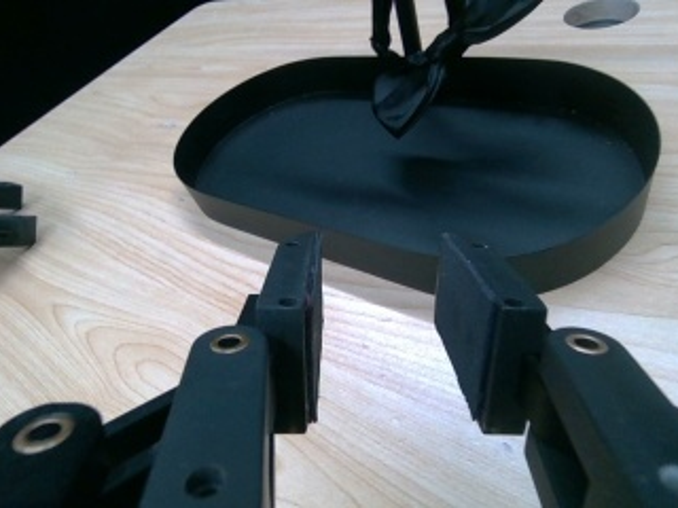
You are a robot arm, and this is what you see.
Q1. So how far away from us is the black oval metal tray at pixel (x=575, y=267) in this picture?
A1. 190 millimeters

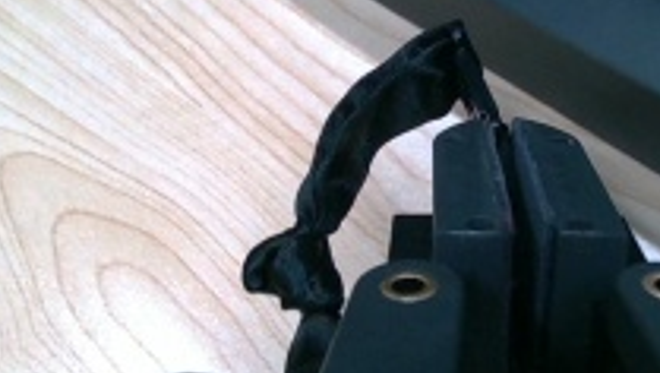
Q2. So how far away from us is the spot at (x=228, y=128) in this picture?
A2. 182 millimeters

